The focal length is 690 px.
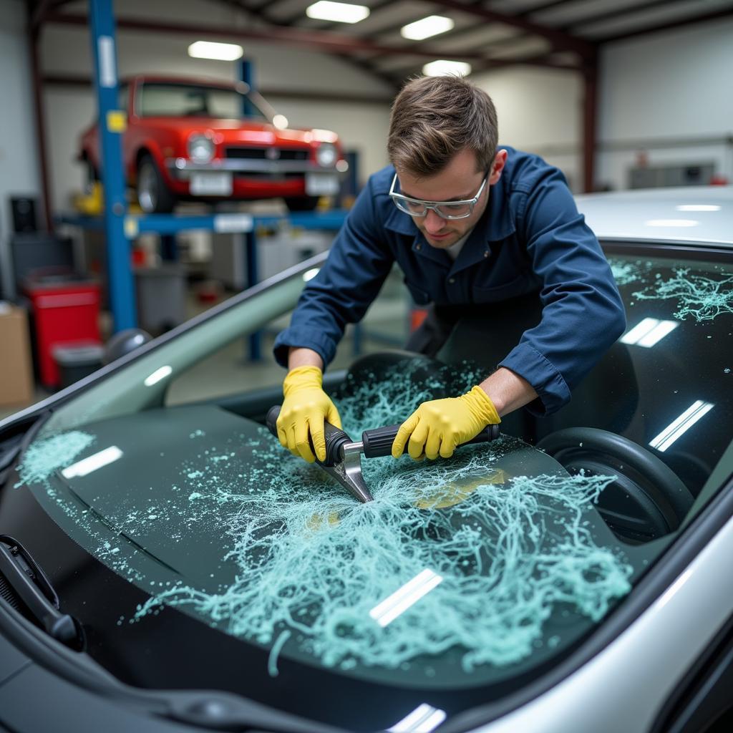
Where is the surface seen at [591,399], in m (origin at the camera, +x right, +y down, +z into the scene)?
(0.42, 0.06, 1.30)

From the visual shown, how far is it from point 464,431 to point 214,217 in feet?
13.6

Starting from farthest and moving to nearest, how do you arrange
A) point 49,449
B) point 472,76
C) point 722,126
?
1. point 472,76
2. point 722,126
3. point 49,449

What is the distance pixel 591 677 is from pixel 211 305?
8.87m

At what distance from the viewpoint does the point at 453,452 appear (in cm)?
119

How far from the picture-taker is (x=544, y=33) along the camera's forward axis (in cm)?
1016

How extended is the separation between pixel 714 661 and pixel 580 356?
1.66 ft

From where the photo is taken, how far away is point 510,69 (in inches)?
517

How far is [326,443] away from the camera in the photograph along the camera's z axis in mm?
1207

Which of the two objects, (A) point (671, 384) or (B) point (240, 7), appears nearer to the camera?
(A) point (671, 384)

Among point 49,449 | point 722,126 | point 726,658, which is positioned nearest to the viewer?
point 726,658

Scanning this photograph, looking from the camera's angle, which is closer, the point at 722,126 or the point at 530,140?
the point at 722,126

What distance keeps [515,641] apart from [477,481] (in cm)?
33

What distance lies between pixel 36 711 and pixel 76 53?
12315mm

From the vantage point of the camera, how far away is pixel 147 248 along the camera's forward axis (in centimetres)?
1234

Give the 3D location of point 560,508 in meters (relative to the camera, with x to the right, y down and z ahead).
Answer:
(0.27, 0.20, 0.97)

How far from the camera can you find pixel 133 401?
169cm

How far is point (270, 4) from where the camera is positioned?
1127 centimetres

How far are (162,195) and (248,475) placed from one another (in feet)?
13.6

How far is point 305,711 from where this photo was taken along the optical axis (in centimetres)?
75

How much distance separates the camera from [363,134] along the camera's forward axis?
14344 millimetres

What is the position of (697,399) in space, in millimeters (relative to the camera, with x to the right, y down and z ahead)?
(551, 55, 1153)

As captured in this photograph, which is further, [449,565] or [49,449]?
[49,449]
